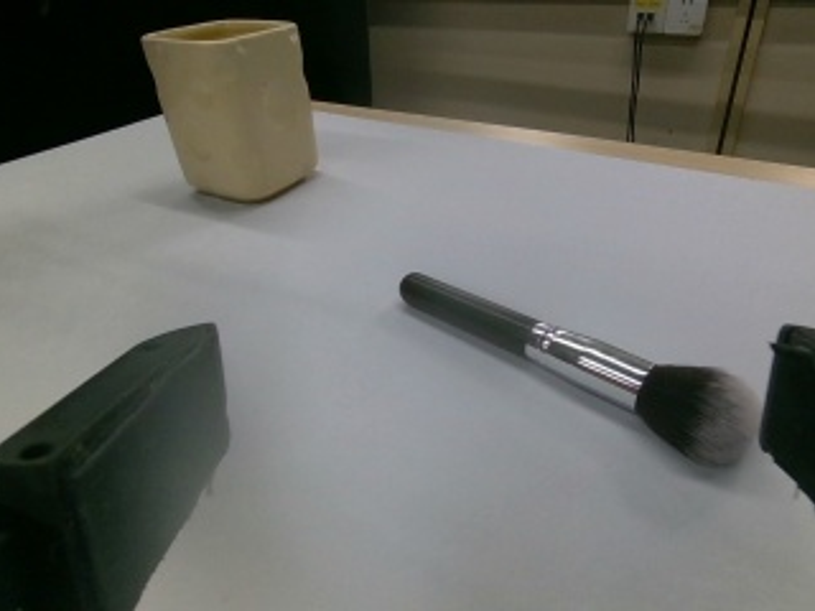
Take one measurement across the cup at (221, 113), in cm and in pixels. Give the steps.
Actual size ~ 9.9 cm
Endpoints: (166, 123), (309, 98)
Apparent size = sqrt((309 - 166)**2 + (123 - 98)**2) = 145 px
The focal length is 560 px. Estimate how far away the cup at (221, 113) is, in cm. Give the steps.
Depth = focal length * actual size / apparent size = 560 * 9.9 / 145 = 38.2 cm
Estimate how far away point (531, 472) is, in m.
0.19
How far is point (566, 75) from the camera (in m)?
1.47
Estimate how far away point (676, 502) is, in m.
0.18
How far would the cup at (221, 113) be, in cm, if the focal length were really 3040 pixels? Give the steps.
Depth = focal length * actual size / apparent size = 3040 * 9.9 / 145 = 207.6 cm
